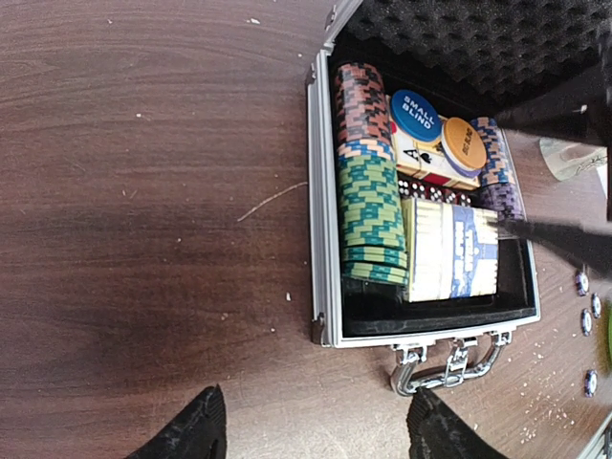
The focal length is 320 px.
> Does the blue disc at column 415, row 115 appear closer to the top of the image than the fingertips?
Yes.
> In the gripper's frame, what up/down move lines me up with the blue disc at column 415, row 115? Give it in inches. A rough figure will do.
Move the gripper 3 inches up.
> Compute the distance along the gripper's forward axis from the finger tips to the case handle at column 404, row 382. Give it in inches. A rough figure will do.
Looks like 3 inches.
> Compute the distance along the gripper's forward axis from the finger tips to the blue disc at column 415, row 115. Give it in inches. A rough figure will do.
Looks like 7 inches.
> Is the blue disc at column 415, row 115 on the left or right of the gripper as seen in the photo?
Right, I think.
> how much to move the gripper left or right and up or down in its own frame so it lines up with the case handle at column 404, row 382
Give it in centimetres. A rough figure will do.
Move 6 centimetres right and 7 centimetres down.
